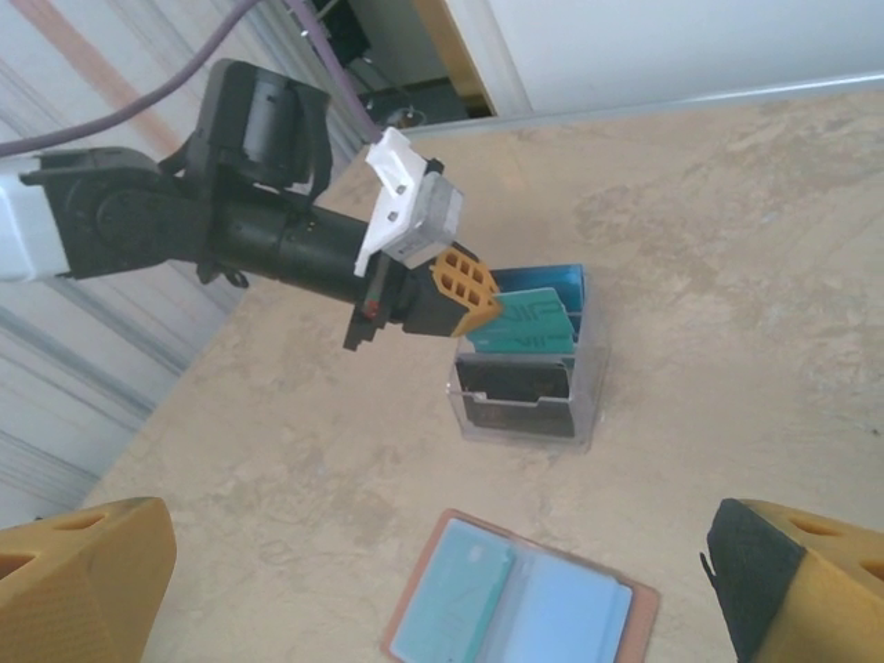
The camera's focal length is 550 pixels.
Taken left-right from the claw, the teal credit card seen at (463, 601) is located 0.013 m to the right.
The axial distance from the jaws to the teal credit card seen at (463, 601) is 0.170 m.
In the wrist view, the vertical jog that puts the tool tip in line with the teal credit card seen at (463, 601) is 0.250 m down.
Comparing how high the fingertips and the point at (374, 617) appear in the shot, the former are higher.
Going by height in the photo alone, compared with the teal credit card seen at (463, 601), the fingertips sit higher.
